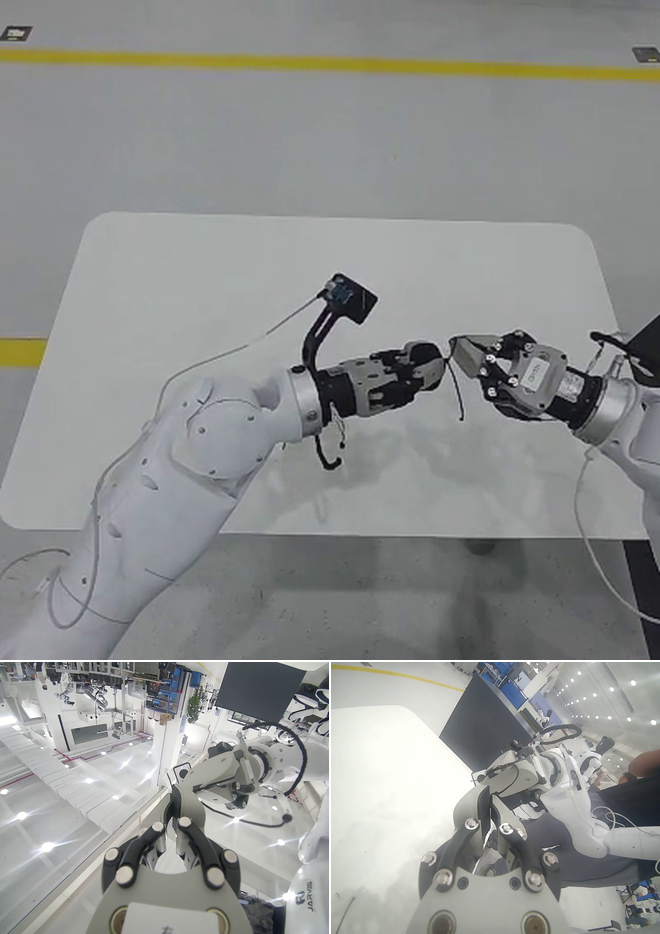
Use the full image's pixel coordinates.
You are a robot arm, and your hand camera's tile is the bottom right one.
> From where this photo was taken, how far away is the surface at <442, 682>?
261.5 centimetres.
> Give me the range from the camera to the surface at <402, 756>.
36.5 centimetres.
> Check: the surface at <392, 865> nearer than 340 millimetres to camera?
Yes.
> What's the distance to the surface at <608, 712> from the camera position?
432.1 centimetres.
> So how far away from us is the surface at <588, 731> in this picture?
539.2 centimetres.
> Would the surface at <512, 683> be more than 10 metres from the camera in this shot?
No.
